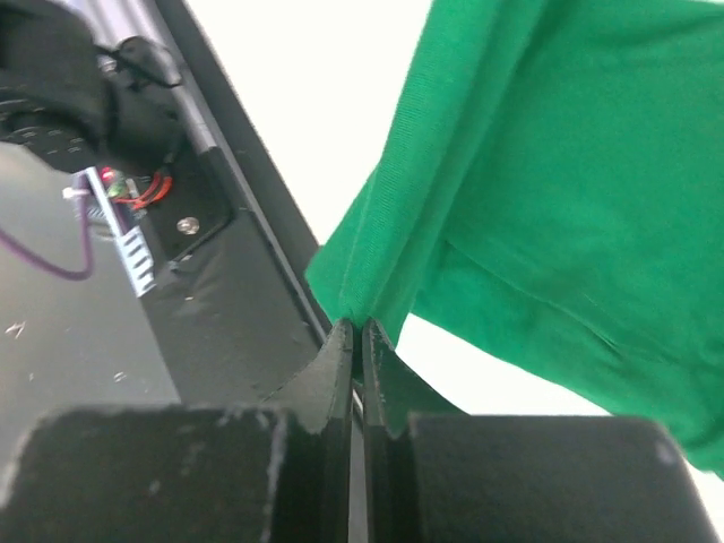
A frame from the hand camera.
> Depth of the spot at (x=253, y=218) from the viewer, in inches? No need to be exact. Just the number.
13
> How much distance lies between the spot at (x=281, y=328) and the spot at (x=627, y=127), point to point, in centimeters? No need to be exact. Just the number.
26
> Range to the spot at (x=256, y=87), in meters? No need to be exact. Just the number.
0.34
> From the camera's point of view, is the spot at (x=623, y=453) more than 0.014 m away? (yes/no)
Yes
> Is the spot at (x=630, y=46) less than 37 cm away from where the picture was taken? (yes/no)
Yes
